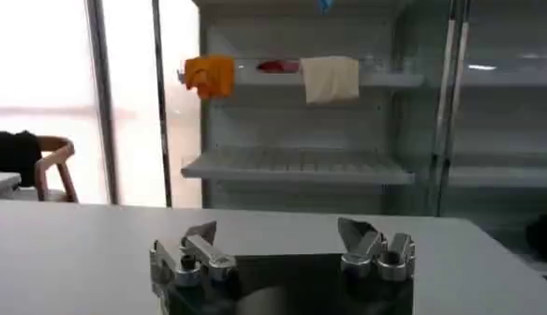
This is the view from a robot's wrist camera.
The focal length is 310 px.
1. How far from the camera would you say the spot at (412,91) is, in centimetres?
129.9 cm
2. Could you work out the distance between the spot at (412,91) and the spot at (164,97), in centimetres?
99.1 cm
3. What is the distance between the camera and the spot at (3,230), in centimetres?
57.2 cm
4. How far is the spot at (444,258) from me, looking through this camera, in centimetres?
48.3 cm
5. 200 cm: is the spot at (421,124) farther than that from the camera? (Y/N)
N
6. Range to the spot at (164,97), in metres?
1.096 m
